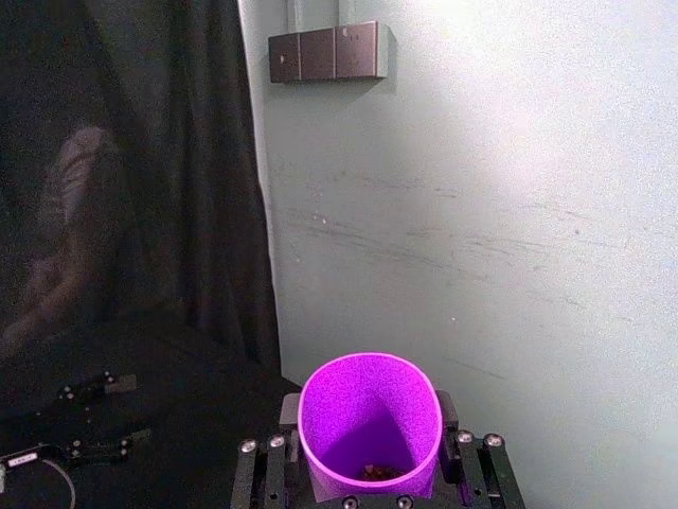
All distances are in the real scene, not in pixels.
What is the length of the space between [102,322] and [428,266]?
2.207 feet

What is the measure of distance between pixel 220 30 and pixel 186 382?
0.710 meters

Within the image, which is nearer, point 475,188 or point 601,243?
point 601,243

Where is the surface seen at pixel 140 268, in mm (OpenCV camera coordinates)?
(-430, 30, 902)

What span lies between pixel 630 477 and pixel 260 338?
813 mm

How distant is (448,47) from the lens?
664 mm

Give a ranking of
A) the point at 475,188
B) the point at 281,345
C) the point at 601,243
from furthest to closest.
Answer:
the point at 281,345 → the point at 475,188 → the point at 601,243

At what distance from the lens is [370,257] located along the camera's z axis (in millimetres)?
879

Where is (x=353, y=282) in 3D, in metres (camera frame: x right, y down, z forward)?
(0.033, 0.061, 0.926)

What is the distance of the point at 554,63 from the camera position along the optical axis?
0.580 m

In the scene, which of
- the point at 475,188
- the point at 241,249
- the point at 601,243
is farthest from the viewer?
the point at 241,249

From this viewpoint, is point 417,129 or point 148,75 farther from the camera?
point 148,75

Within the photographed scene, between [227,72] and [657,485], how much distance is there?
3.585ft

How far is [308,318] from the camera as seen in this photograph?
1056 millimetres

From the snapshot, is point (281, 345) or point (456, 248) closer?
point (456, 248)

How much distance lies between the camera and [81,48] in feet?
2.462

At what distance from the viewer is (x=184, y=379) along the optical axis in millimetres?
685

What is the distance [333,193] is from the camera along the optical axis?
89.7 cm

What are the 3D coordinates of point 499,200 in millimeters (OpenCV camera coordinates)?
(264, -88, 681)

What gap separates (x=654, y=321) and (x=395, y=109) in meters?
0.525

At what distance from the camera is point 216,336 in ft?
3.413

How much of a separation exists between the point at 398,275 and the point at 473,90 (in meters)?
0.366

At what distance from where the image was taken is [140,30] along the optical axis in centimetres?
80.3
